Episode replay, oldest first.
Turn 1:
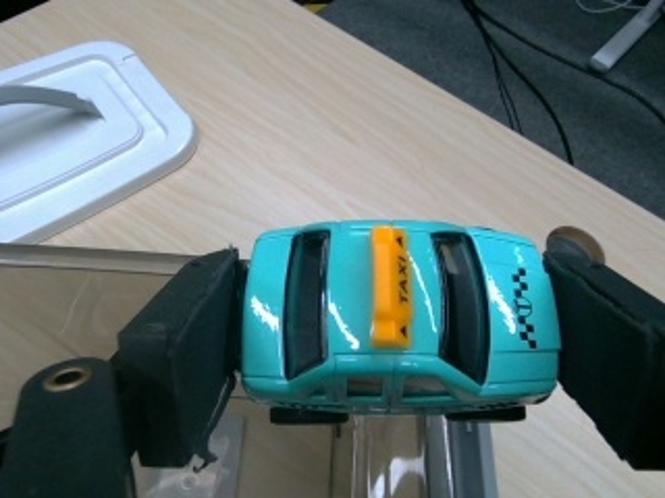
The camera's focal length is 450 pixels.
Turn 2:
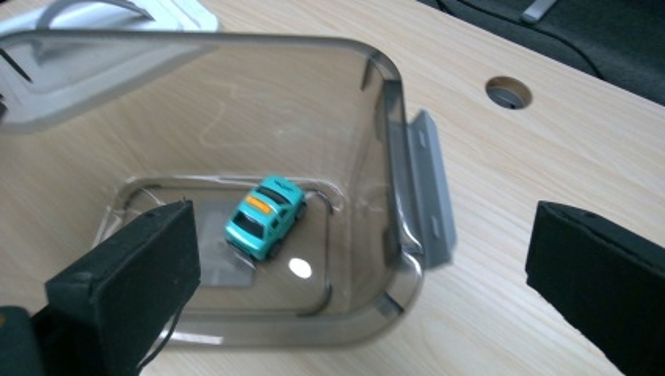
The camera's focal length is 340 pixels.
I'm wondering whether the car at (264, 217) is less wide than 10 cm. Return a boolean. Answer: True
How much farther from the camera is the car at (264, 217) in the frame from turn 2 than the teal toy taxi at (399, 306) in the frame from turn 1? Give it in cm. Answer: 17.2 cm.
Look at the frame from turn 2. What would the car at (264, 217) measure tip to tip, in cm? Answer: Approximately 6.5 cm.
